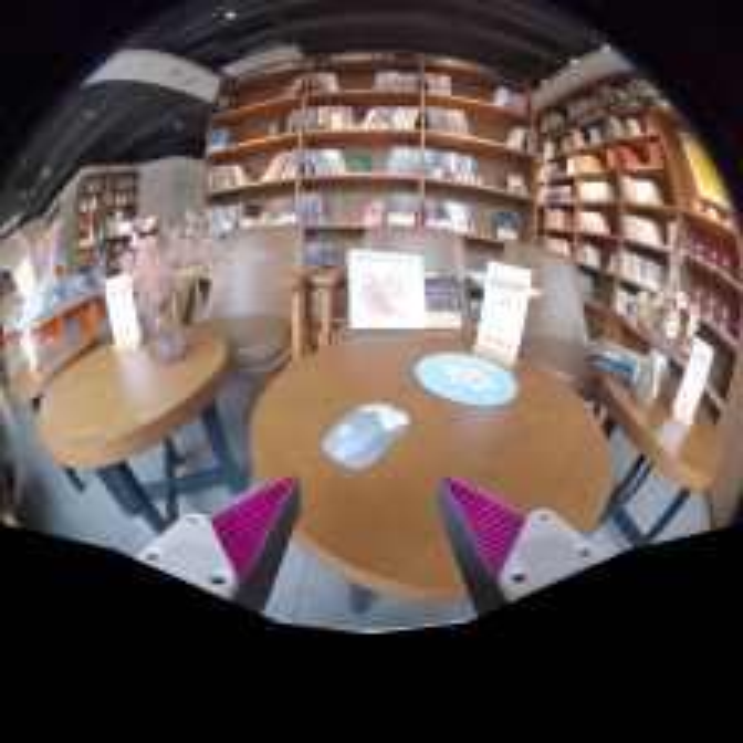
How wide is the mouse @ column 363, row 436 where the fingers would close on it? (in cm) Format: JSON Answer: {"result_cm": 6.1}
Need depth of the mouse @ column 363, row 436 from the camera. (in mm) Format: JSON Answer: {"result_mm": 336}
